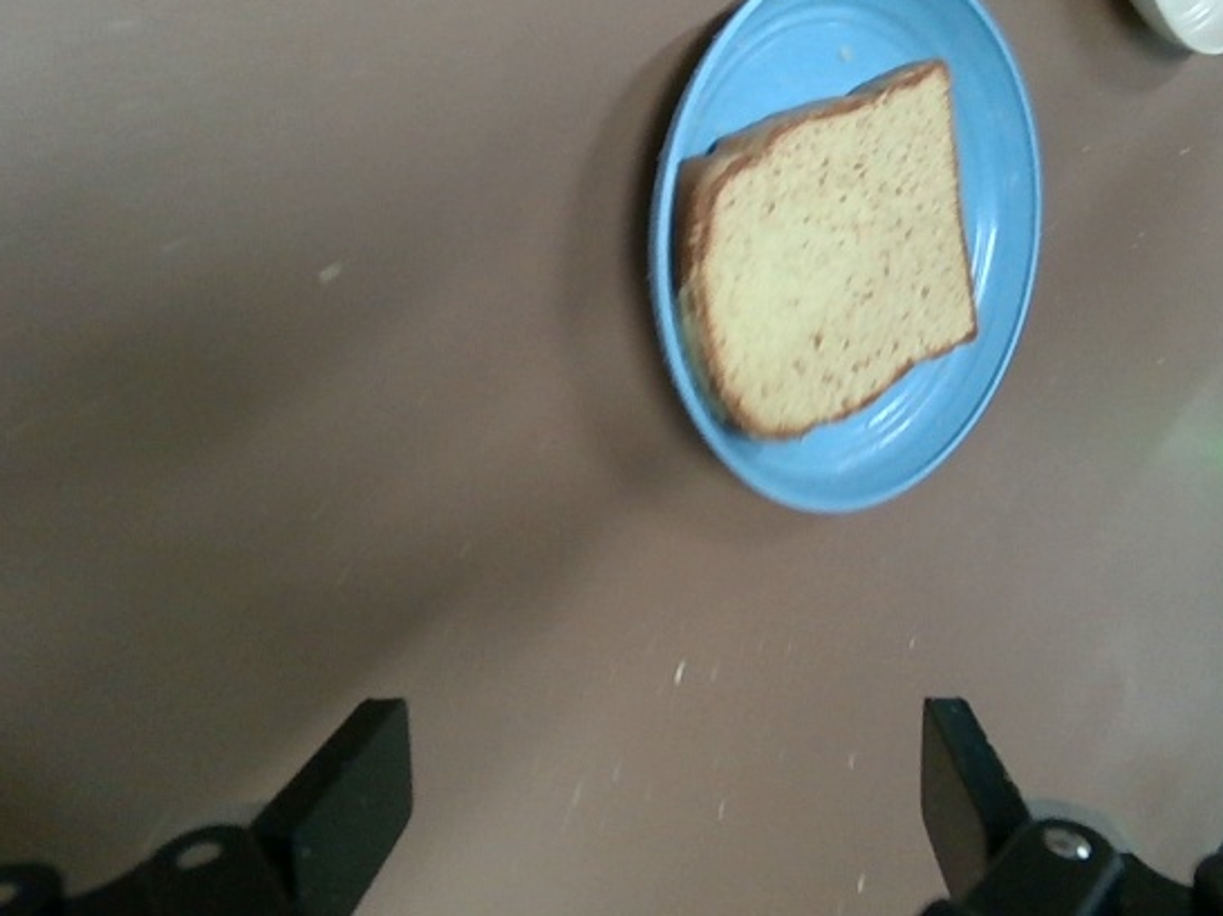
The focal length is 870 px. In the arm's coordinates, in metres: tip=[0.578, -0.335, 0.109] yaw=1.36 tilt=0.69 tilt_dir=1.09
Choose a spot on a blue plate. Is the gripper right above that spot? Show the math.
Blue plate: pixel (847, 14)
Going straight down, the gripper lands at: (435, 522)
Error right in the image ≈ 0.165 m
Error up in the image ≈ 0.152 m
Image right, in the arm's axes = (cos(yaw), sin(yaw)) = (cos(1.36), sin(1.36)) = (0.209, 0.978)
Image up, in the arm's axes = (-sin(yaw), cos(yaw)) = (-0.978, 0.209)
Move = error right · image right + error up · image up = 0.165 · (0.209, 0.978) + 0.152 · (-0.978, 0.209) = (-0.114, 0.193) m
New position = tip + move = (0.578, -0.335) + (-0.114, 0.193) = (0.464, -0.142) m
Length of the move = √((-0.114)² + 0.193²) = 0.224 m
Lined up (within 0.02 m)? 0.224 ≥ 0.02, so no
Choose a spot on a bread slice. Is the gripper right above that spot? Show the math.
Bread slice: pixel (823, 267)
Going straight down, the gripper lands at: (435, 522)
Error right in the image ≈ 0.135 m
Error up in the image ≈ 0.065 m
Image right, in the arm's axes = (cos(yaw), sin(yaw)) = (cos(1.36), sin(1.36)) = (0.209, 0.978)
Image up, in the arm's axes = (-sin(yaw), cos(yaw)) = (-0.978, 0.209)
Move = error right · image right + error up · image up = 0.135 · (0.209, 0.978) + 0.065 · (-0.978, 0.209) = (-0.035, 0.146) m
New position = tip + move = (0.578, -0.335) + (-0.035, 0.146) = (0.543, -0.189) m
Length of the move = √((-0.035)² + 0.146²) = 0.150 m
Lined up (within 0.02 m)? 0.150 ≥ 0.02, so no
